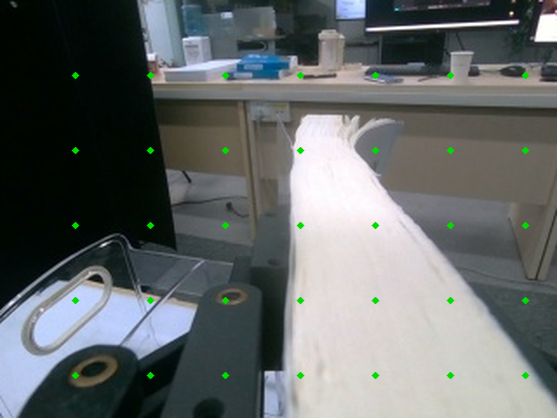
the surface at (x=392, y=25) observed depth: 160 centimeters
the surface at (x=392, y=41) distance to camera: 174 centimeters
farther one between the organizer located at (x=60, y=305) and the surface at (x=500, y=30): The surface at (x=500, y=30)
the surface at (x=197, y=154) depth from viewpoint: 175 centimeters
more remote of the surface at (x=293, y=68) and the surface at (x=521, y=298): The surface at (x=293, y=68)
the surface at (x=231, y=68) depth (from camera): 174 centimeters
